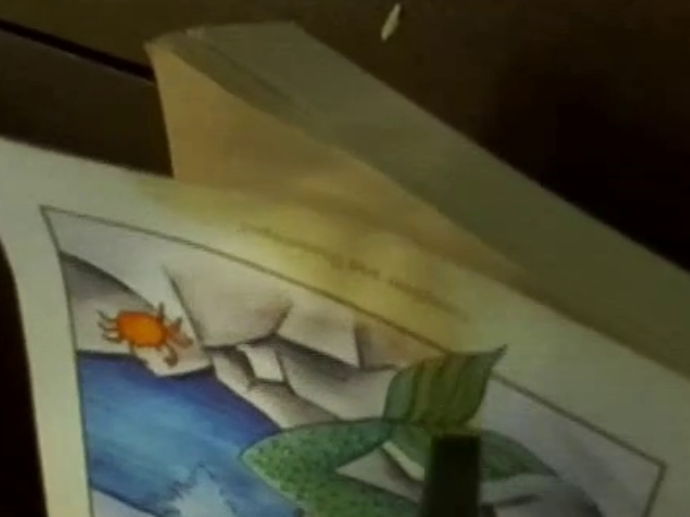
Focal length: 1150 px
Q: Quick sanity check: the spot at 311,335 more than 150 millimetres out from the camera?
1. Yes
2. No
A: 1
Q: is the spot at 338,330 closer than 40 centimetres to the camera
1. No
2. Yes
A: 2
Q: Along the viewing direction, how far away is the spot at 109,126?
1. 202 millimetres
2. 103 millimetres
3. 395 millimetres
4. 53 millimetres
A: 3
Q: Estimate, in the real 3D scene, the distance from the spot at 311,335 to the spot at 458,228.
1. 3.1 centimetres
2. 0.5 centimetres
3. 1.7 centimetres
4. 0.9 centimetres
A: 1
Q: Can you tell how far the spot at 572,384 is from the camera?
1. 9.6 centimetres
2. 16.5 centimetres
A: 2
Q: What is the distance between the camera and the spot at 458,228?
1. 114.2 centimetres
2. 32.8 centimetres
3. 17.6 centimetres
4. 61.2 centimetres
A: 3
